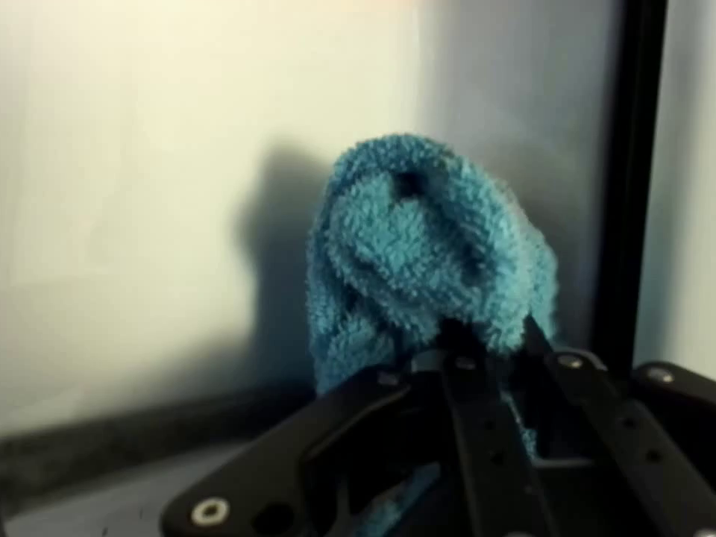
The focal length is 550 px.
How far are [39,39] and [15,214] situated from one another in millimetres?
37

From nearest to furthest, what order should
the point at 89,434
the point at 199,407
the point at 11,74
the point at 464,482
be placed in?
the point at 464,482 → the point at 11,74 → the point at 89,434 → the point at 199,407

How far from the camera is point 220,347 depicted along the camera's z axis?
0.165 metres

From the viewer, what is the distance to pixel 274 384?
7.18 inches

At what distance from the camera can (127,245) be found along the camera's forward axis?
0.457ft

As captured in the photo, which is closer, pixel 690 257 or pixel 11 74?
pixel 11 74

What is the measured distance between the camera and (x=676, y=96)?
0.156 m

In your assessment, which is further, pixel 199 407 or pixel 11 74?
pixel 199 407

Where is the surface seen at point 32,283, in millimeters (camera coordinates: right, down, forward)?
(-70, 3, 123)

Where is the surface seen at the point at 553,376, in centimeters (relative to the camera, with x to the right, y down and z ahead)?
(4.4, 2.4, 12.1)

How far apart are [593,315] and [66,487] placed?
0.568 ft

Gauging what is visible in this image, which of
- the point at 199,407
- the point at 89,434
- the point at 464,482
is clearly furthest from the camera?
the point at 199,407

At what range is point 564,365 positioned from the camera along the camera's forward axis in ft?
0.410

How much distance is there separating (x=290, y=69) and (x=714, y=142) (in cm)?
12.6

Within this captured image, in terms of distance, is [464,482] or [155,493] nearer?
[464,482]

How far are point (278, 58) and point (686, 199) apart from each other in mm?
127

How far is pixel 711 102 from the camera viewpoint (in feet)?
0.483

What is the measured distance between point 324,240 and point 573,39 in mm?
138

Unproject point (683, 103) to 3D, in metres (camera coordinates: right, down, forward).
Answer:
(0.094, -0.048, 0.153)

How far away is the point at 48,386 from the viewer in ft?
0.421

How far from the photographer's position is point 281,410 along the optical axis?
7.34 inches

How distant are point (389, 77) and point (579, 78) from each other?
0.072 meters

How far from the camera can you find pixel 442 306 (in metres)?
0.130
